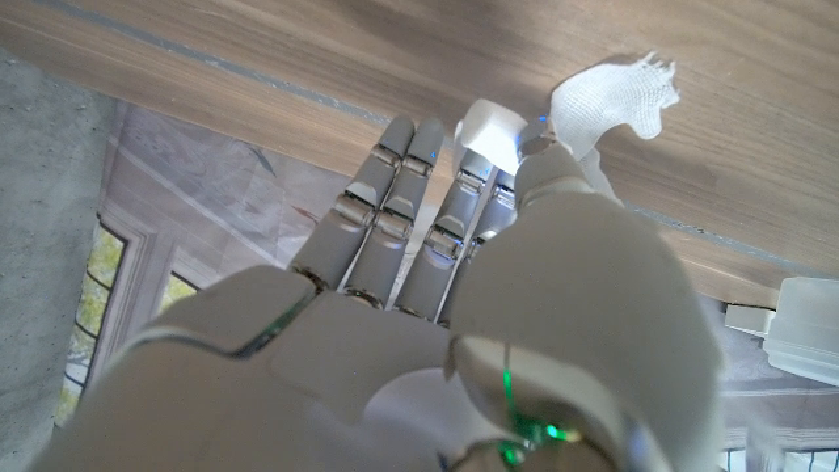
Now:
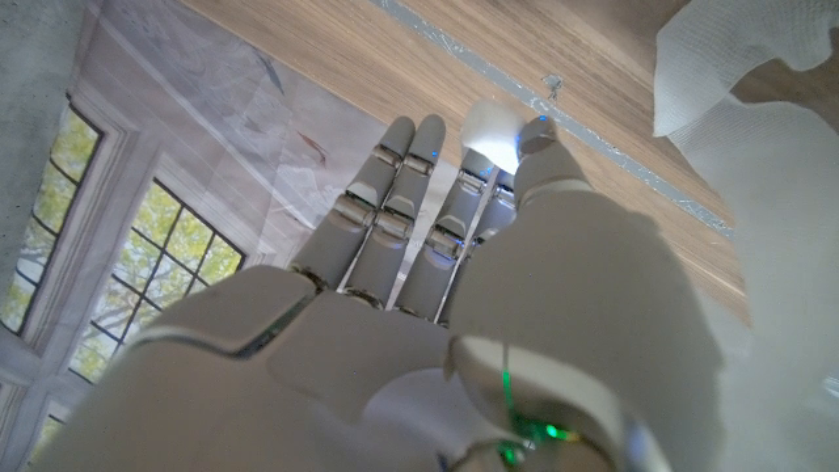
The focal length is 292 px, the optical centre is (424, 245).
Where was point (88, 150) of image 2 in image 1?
[116, 258]
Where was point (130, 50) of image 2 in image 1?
[144, 167]
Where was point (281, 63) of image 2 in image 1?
[269, 150]
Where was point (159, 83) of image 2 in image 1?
[169, 189]
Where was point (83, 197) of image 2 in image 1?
[115, 299]
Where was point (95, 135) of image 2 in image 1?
[121, 244]
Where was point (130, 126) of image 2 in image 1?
[148, 230]
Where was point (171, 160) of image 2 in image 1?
[184, 253]
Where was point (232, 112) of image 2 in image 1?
[233, 200]
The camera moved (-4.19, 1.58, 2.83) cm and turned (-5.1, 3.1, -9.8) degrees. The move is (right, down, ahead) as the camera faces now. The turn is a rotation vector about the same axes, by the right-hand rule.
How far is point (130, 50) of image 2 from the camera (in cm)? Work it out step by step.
In image 1: (144, 167)
Lens distortion: small, but non-square pixels can throw off triangulation
Estimated depth ≈ 41.4 cm
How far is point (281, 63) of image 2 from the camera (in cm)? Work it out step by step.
In image 1: (269, 150)
Lens distortion: small, but non-square pixels can throw off triangulation
Estimated depth ≈ 44.3 cm
